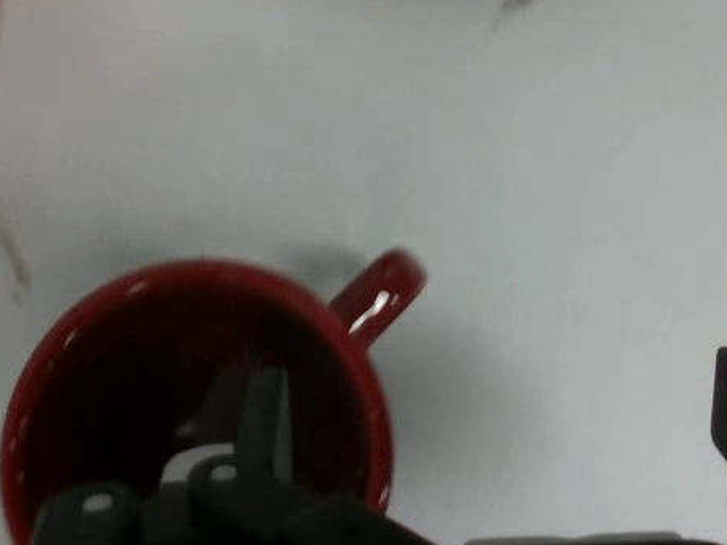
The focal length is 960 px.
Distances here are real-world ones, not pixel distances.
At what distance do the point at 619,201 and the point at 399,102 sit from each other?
8.4 cm

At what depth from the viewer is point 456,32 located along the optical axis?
1.130ft

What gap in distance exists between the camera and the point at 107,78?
1.133 ft

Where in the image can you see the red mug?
[149,370]

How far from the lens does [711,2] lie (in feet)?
1.136

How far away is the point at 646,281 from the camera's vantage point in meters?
0.335

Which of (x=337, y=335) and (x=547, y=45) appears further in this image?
(x=547, y=45)

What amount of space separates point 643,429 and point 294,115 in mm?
161

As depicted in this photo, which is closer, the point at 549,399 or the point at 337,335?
the point at 337,335

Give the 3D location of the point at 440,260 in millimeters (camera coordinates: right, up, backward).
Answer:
(27, 4, -336)

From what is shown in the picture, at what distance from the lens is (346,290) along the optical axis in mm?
270

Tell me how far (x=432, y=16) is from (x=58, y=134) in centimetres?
14.0

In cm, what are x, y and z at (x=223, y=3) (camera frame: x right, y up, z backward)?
(-5.0, 9.6, -34.5)

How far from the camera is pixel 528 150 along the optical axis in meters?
0.340

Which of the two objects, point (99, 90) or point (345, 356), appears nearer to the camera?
point (345, 356)

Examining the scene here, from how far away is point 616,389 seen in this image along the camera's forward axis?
0.330m

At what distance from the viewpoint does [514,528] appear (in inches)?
12.83

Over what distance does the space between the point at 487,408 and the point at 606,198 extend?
0.084 meters
